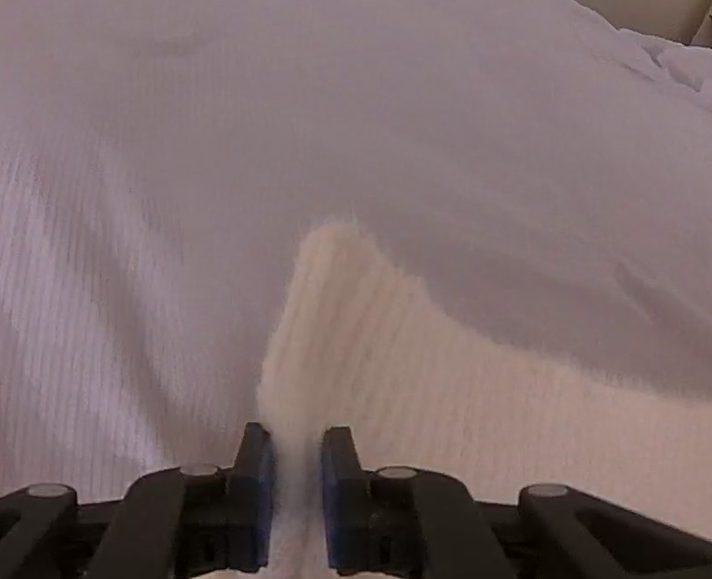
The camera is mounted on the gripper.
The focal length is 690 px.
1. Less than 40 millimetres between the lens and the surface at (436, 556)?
No.
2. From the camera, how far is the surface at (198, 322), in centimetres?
26.6
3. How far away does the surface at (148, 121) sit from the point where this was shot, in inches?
12.9
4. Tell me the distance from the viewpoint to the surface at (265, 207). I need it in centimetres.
32.8
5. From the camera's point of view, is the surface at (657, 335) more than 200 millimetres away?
Yes.
